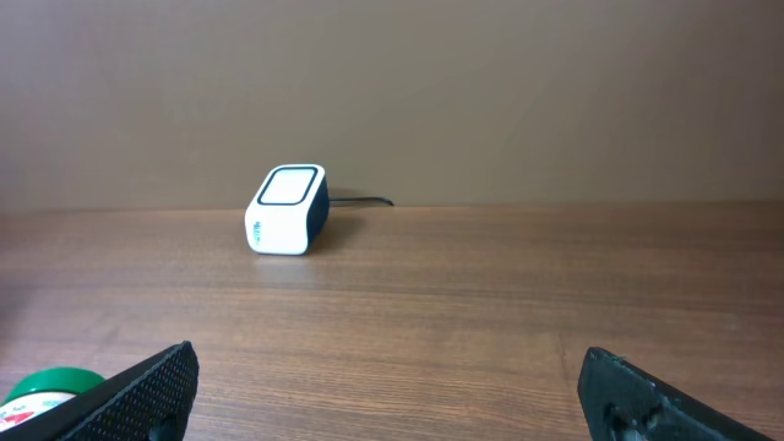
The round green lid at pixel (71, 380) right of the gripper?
no
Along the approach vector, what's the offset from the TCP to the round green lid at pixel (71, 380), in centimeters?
about 12.8 cm
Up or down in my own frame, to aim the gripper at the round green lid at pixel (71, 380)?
down
